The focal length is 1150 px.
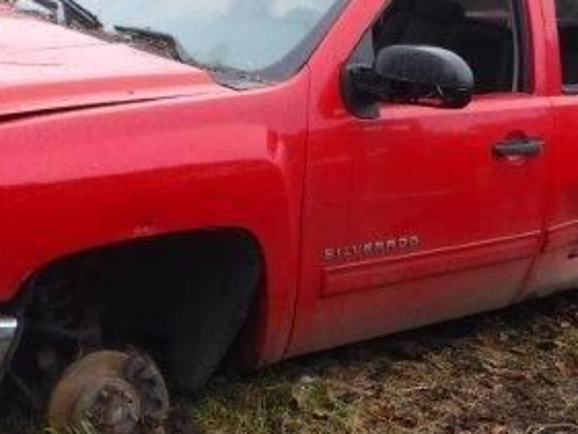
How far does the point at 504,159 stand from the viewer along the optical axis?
4125 millimetres

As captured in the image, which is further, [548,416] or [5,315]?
[548,416]

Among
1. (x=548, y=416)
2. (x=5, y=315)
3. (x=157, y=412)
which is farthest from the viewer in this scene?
(x=548, y=416)

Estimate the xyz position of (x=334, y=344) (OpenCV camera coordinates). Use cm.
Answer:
(15, 44, 398)

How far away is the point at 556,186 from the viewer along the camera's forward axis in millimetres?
4377

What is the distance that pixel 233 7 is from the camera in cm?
388

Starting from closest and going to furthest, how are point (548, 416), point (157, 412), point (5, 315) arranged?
point (5, 315)
point (157, 412)
point (548, 416)

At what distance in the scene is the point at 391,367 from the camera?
444 cm

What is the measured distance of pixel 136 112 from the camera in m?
3.11

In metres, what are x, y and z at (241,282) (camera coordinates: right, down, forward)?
(-0.14, 0.20, 3.50)

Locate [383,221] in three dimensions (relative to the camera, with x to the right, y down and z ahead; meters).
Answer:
(0.31, 0.01, 3.78)

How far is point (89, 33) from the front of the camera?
3814mm

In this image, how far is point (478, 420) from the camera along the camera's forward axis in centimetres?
416

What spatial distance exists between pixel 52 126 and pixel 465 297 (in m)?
1.98

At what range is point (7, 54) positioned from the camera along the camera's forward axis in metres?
3.34

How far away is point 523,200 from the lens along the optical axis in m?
4.26

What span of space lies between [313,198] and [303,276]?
0.85ft

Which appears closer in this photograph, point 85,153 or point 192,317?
point 85,153

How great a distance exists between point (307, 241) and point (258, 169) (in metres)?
0.35

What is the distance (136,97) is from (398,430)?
1534 mm

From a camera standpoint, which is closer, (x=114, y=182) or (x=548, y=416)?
(x=114, y=182)

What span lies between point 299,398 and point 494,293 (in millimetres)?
956

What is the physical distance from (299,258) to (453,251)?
77 centimetres
